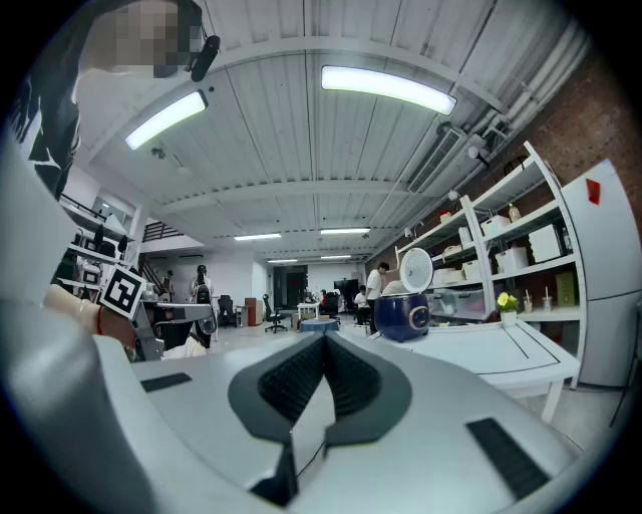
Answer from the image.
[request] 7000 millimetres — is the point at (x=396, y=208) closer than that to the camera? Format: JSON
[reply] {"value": true}
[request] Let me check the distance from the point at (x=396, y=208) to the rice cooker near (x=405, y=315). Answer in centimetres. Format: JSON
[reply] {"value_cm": 331.6}
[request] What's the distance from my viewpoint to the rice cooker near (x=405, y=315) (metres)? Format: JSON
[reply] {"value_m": 0.617}
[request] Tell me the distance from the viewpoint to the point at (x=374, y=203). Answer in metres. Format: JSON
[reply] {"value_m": 3.099}
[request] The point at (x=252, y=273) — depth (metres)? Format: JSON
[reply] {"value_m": 5.094}
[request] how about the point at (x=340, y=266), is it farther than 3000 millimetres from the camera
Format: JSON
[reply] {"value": true}
